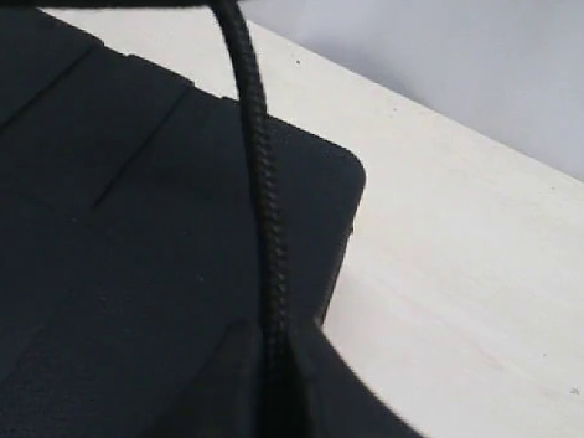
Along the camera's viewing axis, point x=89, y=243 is 16.5 cm out.
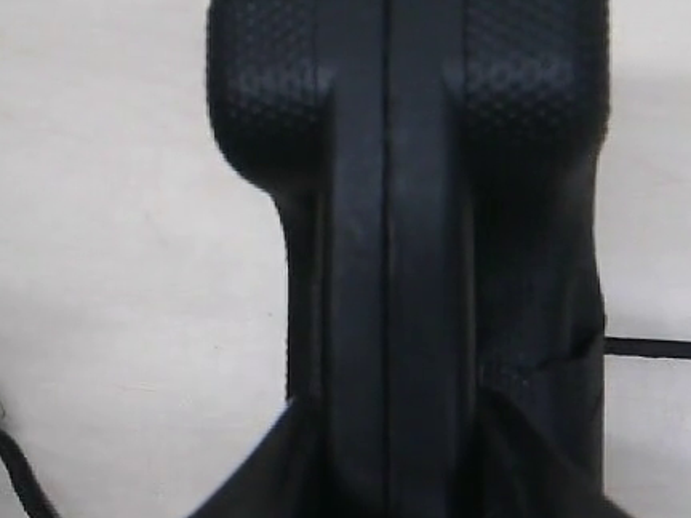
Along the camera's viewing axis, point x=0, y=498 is 35.4 cm out.
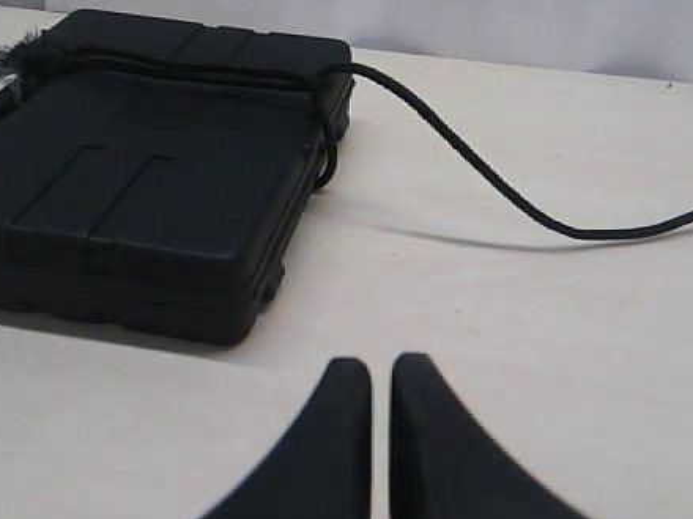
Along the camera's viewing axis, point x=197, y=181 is 39.2 cm out.
